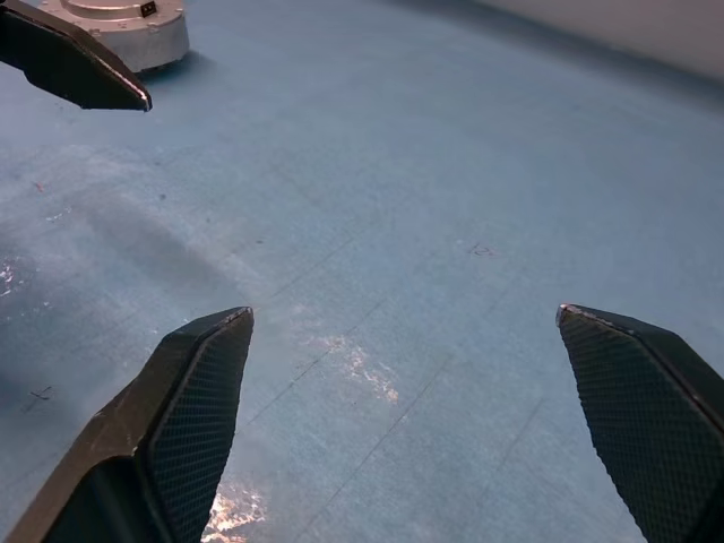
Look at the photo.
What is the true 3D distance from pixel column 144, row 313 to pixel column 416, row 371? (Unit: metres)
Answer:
It's about 0.13 metres.
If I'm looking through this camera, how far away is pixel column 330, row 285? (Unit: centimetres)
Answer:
Depth: 22 centimetres.
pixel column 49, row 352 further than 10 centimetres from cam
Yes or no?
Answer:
yes
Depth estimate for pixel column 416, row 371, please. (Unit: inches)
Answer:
Roughly 8 inches.
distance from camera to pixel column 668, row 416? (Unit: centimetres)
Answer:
Somewhere near 7 centimetres.
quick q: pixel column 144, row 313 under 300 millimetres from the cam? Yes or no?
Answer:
yes
